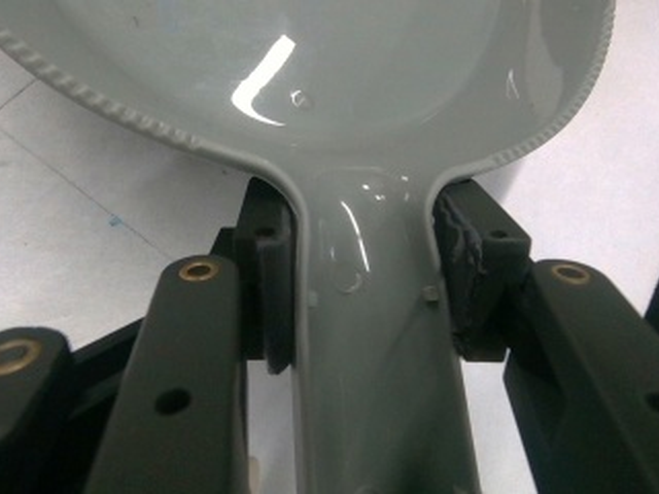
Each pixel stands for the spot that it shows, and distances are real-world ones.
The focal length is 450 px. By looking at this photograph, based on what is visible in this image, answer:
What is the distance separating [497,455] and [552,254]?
0.069 metres

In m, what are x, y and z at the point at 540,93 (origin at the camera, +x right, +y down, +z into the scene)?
(0.053, -0.039, 0.112)

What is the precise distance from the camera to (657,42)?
19.5 cm

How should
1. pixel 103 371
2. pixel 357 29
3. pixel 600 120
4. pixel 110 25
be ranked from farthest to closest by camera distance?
pixel 600 120, pixel 357 29, pixel 110 25, pixel 103 371

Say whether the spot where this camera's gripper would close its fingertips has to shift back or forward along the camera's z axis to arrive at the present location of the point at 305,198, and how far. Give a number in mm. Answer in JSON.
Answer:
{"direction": "back", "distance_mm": 18}

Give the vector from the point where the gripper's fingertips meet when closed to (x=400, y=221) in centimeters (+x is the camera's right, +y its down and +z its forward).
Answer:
(1.0, -0.1, -1.5)

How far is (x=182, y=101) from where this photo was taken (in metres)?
0.099

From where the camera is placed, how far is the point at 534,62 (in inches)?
4.71

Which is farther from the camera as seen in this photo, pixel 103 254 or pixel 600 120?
pixel 600 120

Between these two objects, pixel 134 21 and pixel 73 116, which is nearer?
pixel 134 21

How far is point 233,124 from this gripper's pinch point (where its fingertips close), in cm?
3.6

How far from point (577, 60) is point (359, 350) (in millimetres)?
96

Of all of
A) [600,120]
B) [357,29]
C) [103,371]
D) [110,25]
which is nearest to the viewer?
[103,371]

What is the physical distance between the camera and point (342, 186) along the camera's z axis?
96 millimetres

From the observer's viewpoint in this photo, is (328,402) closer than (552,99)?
Yes

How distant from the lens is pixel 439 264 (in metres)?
0.090

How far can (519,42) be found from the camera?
126 millimetres

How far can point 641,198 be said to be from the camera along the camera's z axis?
0.171 metres

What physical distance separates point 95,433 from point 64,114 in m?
0.097

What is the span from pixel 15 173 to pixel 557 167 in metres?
0.173

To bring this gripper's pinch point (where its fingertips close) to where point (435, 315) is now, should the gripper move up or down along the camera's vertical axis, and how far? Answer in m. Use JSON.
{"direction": "down", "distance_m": 0.018}

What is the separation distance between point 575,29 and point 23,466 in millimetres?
148

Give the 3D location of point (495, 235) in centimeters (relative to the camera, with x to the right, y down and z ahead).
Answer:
(2.9, -0.2, 7.9)

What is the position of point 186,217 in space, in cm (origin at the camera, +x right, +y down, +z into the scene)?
(-4.0, -0.8, 12.6)

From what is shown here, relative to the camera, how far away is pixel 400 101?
11.8cm

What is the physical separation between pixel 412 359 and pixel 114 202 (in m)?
0.090

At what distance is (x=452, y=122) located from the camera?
0.114m
